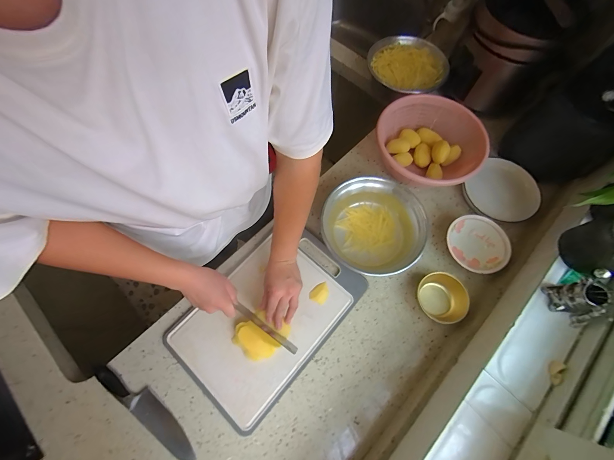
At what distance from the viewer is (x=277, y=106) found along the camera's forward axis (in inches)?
12.46

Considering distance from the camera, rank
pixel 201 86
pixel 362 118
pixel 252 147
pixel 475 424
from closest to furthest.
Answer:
pixel 201 86
pixel 252 147
pixel 475 424
pixel 362 118

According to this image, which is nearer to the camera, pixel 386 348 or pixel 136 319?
pixel 386 348

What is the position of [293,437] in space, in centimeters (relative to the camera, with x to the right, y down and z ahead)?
(-2.8, 43.1, 54.6)

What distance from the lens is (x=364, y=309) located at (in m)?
0.648

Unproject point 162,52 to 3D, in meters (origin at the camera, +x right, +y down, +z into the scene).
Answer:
(-0.109, -0.134, 0.199)

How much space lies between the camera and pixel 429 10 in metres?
1.025

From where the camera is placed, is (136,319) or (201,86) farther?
(136,319)

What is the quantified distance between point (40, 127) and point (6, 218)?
0.186 meters

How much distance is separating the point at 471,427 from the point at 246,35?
630 mm

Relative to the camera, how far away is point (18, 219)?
0.304 m

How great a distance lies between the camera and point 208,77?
0.759 ft

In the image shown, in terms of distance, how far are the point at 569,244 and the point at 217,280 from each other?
0.743 meters

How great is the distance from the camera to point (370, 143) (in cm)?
80.8

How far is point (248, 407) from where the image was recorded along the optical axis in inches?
22.05

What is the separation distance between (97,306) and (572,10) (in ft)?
6.198

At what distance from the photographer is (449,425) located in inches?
17.52

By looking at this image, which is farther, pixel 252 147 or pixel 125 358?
pixel 125 358

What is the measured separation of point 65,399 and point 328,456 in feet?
1.882

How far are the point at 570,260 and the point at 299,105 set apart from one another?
64.1 cm

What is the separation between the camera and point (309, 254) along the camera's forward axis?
68.1 cm

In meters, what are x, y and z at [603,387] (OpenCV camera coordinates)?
(0.450, 0.240, 0.400)

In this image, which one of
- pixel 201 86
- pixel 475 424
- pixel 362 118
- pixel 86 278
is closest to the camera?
pixel 201 86
